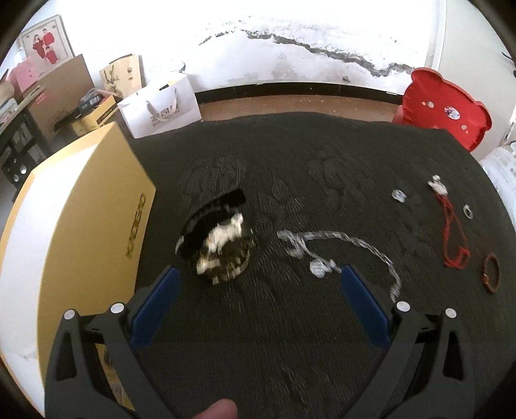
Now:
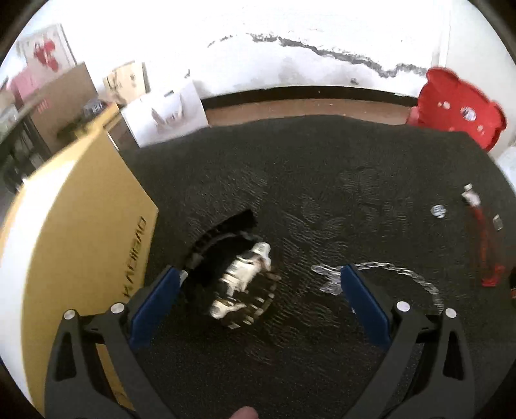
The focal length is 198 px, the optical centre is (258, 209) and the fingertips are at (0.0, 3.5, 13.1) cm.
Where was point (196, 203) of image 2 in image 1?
[188, 184]
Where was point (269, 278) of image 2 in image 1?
[245, 244]
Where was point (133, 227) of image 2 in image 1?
[136, 202]
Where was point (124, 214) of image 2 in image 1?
[130, 190]
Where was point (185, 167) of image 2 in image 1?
[179, 155]
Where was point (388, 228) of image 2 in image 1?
[348, 207]
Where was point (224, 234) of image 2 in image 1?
[212, 208]
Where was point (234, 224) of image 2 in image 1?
[222, 200]
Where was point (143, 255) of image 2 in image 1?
[143, 223]
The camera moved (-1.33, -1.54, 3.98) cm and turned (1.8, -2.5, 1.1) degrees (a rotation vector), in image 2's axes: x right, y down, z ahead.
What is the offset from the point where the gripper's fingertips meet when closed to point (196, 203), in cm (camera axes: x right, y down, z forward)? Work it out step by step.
Same point in image 1: (188, 184)
Lens distortion: too large to triangulate
Estimated depth ≈ 19.4 cm
Right of the camera = (x - centre x) × depth / focal length = (196 - 258) × 19.4 / 198 = -6.1 cm
Down from the camera = (y - centre y) × depth / focal length = (203 - 209) × 19.4 / 198 = -0.6 cm
Offset = (right, down, depth) - fingertips = (-6.1, -0.6, 19.4) - (0.0, 3.5, 13.1) = (-6.1, -4.1, 6.3) cm
If I closed now, would that point be between the fingertips? no
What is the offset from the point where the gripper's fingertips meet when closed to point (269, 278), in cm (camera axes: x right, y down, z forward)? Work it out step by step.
Same point in image 1: (245, 244)
Lens distortion: too large to triangulate
Estimated depth ≈ 12.1 cm
Right of the camera ≈ 0.7 cm
Down from the camera ≈ 4.4 cm
Offset = (right, down, depth) - fingertips = (0.7, 4.4, 12.1) - (0.0, 3.5, 13.1) = (0.7, 0.9, -1.0) cm
If I closed now, would that point be between the fingertips? yes
